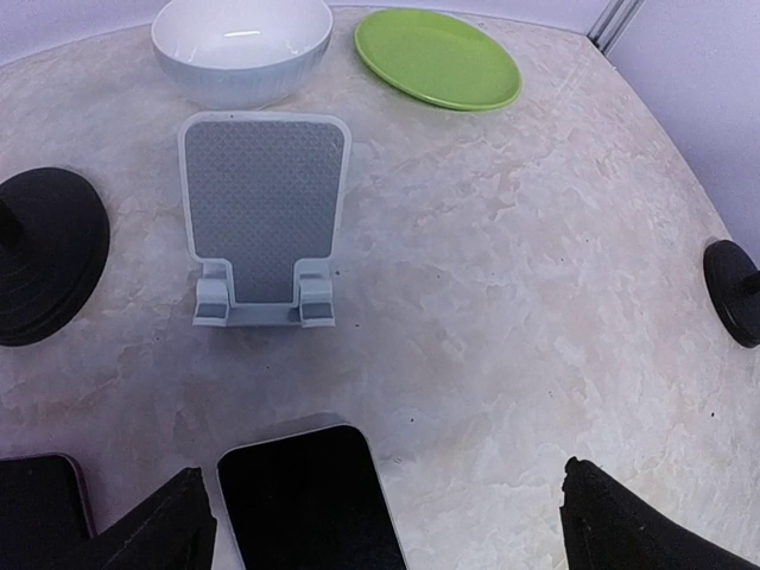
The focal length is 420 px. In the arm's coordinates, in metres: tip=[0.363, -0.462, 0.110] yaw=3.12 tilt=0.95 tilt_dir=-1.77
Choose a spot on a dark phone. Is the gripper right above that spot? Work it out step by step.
Dark phone: pixel (304, 501)
Going straight down, the gripper lands at: (338, 489)
Error right in the image ≈ -0.015 m
Error up in the image ≈ -0.006 m
Image right, in the arm's axes = (cos(yaw), sin(yaw)) = (cos(3.12), sin(3.12)) = (-1.000, 0.022)
Image up, in the arm's axes = (-sin(yaw), cos(yaw)) = (-0.022, -1.000)
Move = error right · image right + error up · image up = -0.015 · (-1.000, 0.022) + (-0.006) · (-0.022, -1.000) = (0.015, 0.006) m
Target = tip + move = (0.363, -0.462) + (0.015, 0.006) = (0.378, -0.456) m
Length of the move = √(0.015² + 0.006²) = 0.016 m
Lined up (within 0.02 m)? 0.016 < 0.02, so yes
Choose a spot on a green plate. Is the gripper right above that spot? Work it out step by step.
Green plate: pixel (429, 54)
Going straight down, the gripper lands at: (338, 489)
Error right in the image ≈ 0.068 m
Error up in the image ≈ 0.335 m
Image right, in the arm's axes = (cos(yaw), sin(yaw)) = (cos(3.12), sin(3.12)) = (-1.000, 0.022)
Image up, in the arm's axes = (-sin(yaw), cos(yaw)) = (-0.022, -1.000)
Move = error right · image right + error up · image up = 0.068 · (-1.000, 0.022) + 0.335 · (-0.022, -1.000) = (-0.075, -0.334) m
Target = tip + move = (0.363, -0.462) + (-0.075, -0.334) = (0.288, -0.796) m
Length of the move = √((-0.075)² + (-0.334)²) = 0.342 m
Lined up (within 0.02 m)? 0.342 ≥ 0.02, so no
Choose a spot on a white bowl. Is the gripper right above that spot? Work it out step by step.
White bowl: pixel (235, 54)
Going straight down, the gripper lands at: (338, 489)
Error right in the image ≈ -0.087 m
Error up in the image ≈ 0.268 m
Image right, in the arm's axes = (cos(yaw), sin(yaw)) = (cos(3.12), sin(3.12)) = (-1.000, 0.022)
Image up, in the arm's axes = (-sin(yaw), cos(yaw)) = (-0.022, -1.000)
Move = error right · image right + error up · image up = -0.087 · (-1.000, 0.022) + 0.268 · (-0.022, -1.000) = (0.081, -0.270) m
Target = tip + move = (0.363, -0.462) + (0.081, -0.270) = (0.444, -0.732) m
Length of the move = √(0.081² + (-0.270)²) = 0.282 m
Lined up (within 0.02 m)? 0.282 ≥ 0.02, so no
